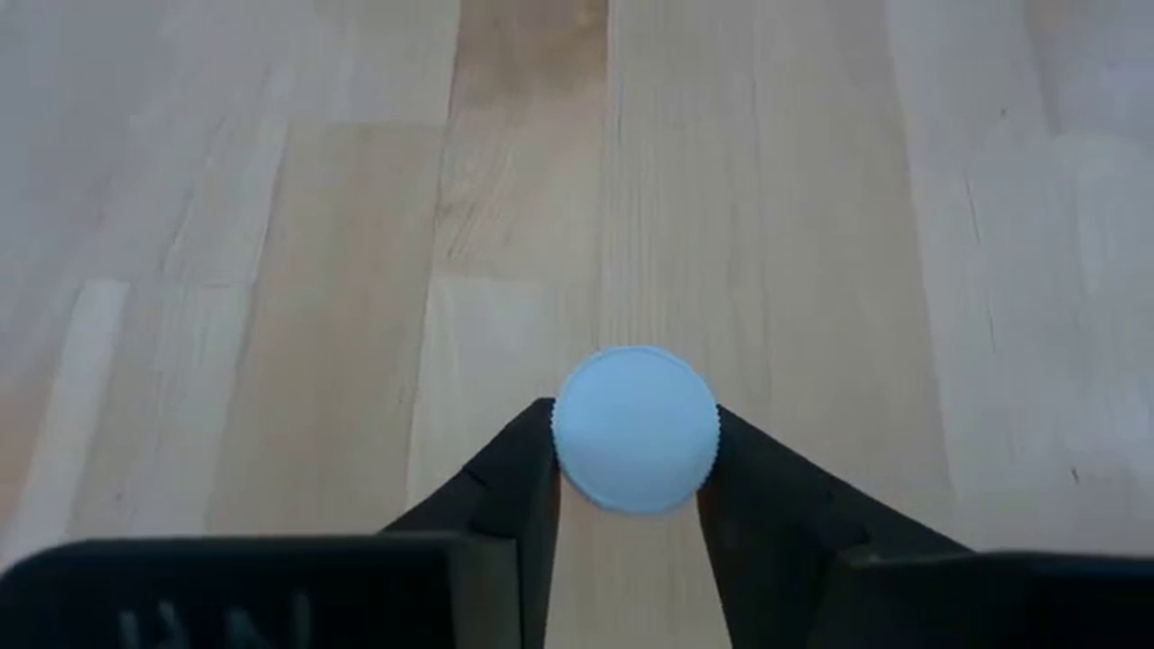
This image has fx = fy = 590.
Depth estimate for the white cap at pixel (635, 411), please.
8.9 cm
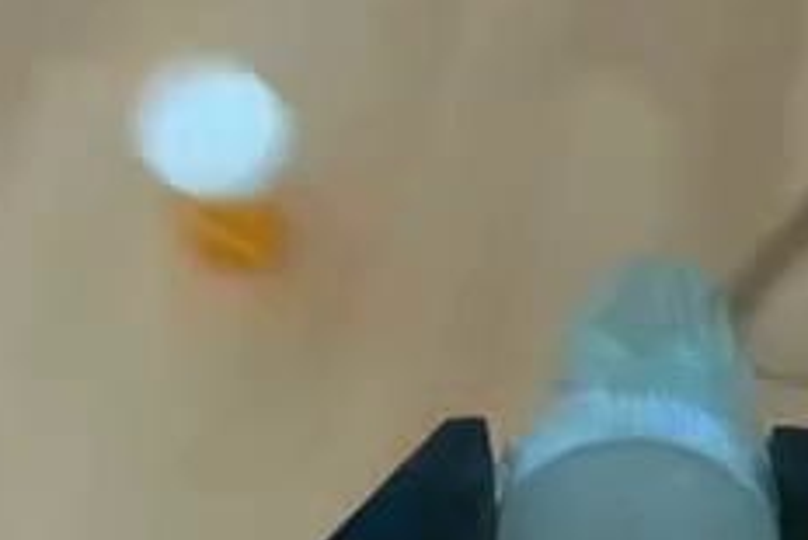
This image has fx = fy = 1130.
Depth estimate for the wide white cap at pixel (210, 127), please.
34.6 cm
